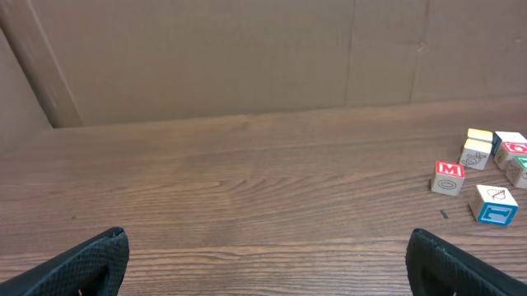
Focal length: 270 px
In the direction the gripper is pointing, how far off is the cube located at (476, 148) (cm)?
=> 26.6cm.
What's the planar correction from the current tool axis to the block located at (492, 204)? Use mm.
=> Right 247mm / down 108mm.
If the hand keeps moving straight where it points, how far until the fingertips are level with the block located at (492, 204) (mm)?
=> 160mm.
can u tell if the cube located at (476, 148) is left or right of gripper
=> Right.
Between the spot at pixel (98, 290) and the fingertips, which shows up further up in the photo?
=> The fingertips.
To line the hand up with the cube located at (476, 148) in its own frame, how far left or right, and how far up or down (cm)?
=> Right 30.0cm / down 9.2cm.
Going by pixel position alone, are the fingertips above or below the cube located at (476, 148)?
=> Below.
